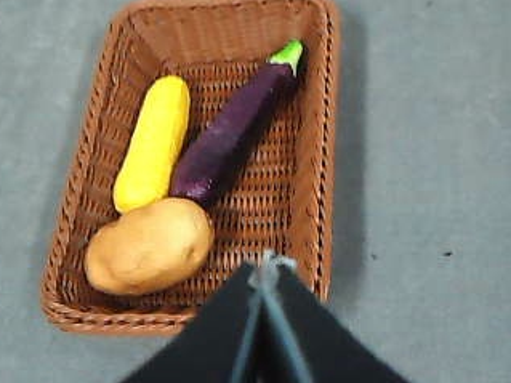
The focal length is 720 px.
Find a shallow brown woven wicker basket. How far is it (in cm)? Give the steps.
Location: (255, 210)
Endpoints: (74, 157), (332, 167)
Size in pixels = sqrt((332 - 74)^2 + (167 - 157)^2) = 258 px
Real size: about 18.7 cm
Depth = focal length * real size / size in pixels = 720 * 18.7 / 258 = 52.2 cm
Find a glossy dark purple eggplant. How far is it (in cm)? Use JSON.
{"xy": [239, 132], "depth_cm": 54.2}
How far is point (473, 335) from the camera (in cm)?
48.3
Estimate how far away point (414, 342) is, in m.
0.487
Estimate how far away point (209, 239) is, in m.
0.488
